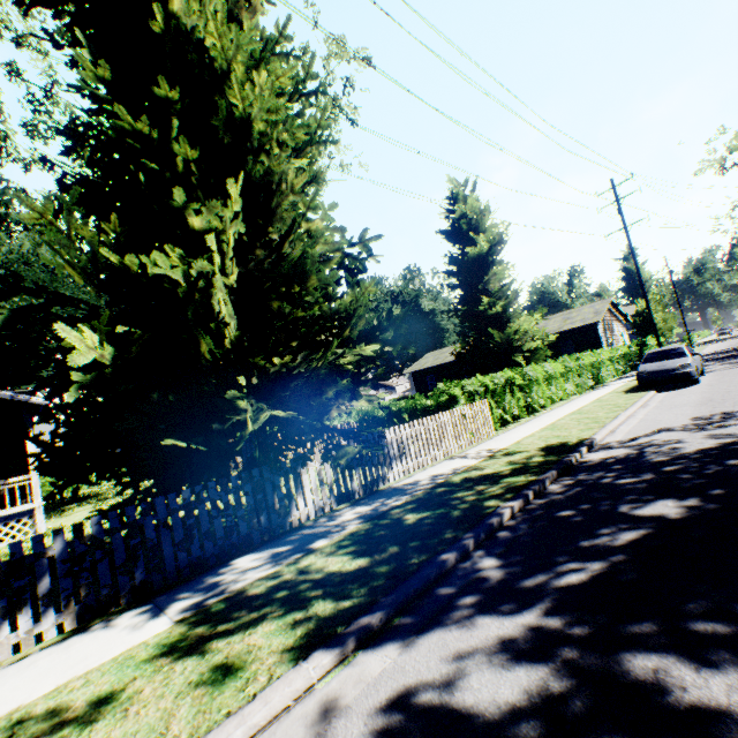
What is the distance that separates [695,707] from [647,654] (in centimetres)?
42

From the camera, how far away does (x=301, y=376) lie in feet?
19.6

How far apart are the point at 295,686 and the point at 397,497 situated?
15.0 feet

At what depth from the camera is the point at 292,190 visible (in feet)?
23.0

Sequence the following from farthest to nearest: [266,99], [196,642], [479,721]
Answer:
[266,99], [196,642], [479,721]

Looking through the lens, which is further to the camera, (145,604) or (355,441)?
(355,441)

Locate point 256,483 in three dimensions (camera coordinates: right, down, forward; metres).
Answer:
(-1.98, 2.02, 6.51)

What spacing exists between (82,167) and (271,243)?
15.7 m

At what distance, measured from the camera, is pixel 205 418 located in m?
5.92

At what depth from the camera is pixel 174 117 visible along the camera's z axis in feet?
20.4

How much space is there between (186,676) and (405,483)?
558 centimetres

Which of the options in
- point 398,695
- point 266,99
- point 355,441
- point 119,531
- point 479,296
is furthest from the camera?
point 479,296

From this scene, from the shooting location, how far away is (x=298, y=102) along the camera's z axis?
8508 mm

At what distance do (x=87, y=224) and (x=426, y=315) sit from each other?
5464cm

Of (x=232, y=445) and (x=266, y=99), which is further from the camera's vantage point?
(x=232, y=445)

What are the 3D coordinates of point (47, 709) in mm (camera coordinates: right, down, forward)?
(-2652, 2814, 3047)

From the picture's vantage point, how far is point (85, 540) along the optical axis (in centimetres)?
481

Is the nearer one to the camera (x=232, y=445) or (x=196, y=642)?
(x=196, y=642)

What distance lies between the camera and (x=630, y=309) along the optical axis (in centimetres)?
7438

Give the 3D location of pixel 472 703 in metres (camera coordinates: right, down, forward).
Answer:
(0.66, 2.15, 2.37)

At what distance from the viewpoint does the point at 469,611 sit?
332 centimetres

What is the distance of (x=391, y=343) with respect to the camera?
7035mm

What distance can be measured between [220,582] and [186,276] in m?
3.98
